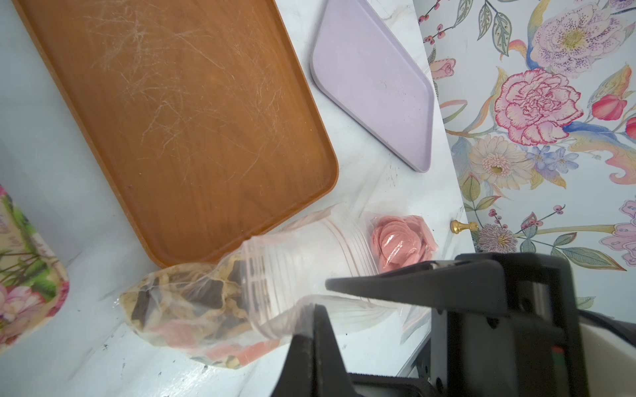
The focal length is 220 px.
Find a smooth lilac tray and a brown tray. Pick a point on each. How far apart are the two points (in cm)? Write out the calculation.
Smooth lilac tray: pixel (365, 70), depth ≈ 38.0 cm
Brown tray: pixel (180, 79), depth ≈ 20.4 cm
Difference across the image ≈ 23.1 cm
Depth difference = 38.0 - 20.4 = 17.6 cm
Distance = √(difference across the image² + depth difference²) = √(23.1² + 17.6²) = 29.0 cm
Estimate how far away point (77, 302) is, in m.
0.151
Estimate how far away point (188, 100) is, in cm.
20.7
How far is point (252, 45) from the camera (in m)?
0.255
